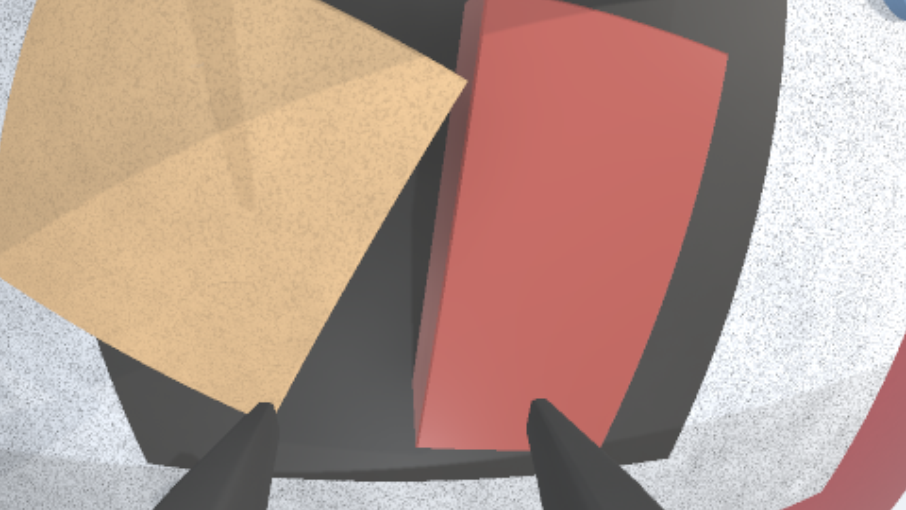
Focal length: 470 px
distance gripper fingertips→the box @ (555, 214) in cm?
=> 8.1 cm
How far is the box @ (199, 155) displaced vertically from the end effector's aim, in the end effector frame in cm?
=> up: 6.1 cm
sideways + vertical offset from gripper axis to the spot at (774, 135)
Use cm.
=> right: 18.6 cm; up: 6.3 cm
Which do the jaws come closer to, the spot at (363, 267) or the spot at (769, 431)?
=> the spot at (363, 267)
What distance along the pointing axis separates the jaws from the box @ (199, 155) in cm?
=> 2.2 cm
